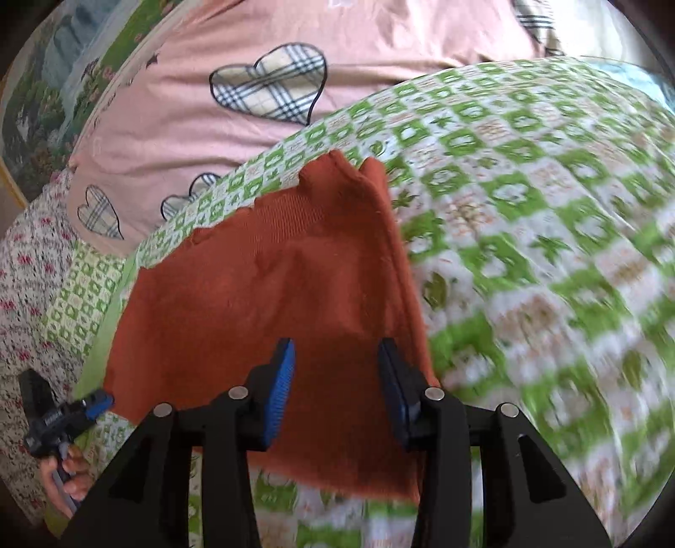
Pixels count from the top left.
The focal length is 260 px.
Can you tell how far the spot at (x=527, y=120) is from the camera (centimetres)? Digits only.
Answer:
17.3
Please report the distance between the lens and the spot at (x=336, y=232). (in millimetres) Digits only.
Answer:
214
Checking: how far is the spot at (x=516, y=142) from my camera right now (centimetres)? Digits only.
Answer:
16.9
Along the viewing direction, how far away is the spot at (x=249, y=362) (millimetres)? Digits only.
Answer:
180
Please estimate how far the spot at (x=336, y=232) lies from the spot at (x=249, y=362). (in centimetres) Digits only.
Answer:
12.4
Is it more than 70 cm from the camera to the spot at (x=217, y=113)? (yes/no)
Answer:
no
